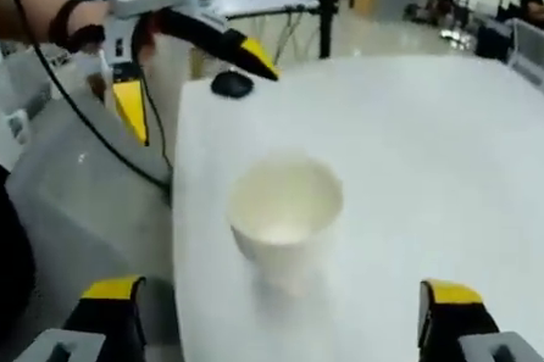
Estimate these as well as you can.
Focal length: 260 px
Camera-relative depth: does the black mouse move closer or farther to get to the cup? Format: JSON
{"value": "closer"}
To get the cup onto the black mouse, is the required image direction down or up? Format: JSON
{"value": "up"}
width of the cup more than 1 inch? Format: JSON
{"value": true}
